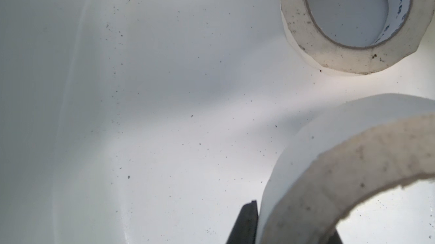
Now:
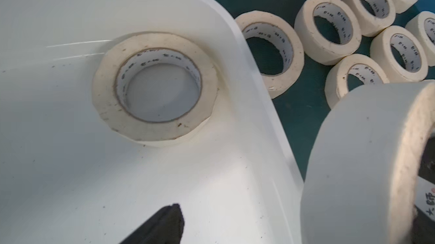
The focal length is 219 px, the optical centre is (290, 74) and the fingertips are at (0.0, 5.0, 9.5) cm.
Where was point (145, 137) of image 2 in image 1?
[332, 64]
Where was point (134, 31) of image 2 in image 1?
out of view
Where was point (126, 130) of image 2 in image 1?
[313, 50]
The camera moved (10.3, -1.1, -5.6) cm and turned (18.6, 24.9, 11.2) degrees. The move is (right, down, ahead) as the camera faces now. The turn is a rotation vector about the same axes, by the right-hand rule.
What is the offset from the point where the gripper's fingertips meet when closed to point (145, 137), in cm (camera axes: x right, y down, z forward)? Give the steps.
In image 1: (332, 64)
Lens distortion: small
Without the rotation = (332, 64) rotated by (-18.6, -24.9, -11.2) degrees = (239, 139)
Shift in x = 239 - 145 = 94 px
Pixels from centre = 239 - 290 = -51 px
Depth = (focal length · move right - pixels from centre · move ahead) / shift = (219 · 10.3 - (-51) · (-5.6)) / 94 = (2255.7 - 285.6) / 94 = 1970.1 / 94 = 21.0 cm
Right of the camera ≈ -13.9 cm
Down from the camera ≈ 5.6 cm
Offset = (right, down, depth) - fingertips = (-13.9, 5.6, 21.0) - (0.0, 5.0, 9.5) = (-13.9, 0.6, 11.5) cm
Between the fingers? no
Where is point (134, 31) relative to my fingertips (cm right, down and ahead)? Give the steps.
In image 1: out of view, so can't triangulate
Depth ≈ 24.8 cm
Right of the camera ≈ -17.7 cm
Down from the camera ≈ -4.7 cm
Offset = (right, down, depth) - fingertips = (-17.7, -4.7, 24.8) - (0.0, 5.0, 9.5) = (-17.7, -9.7, 15.3) cm
Between the fingers? no
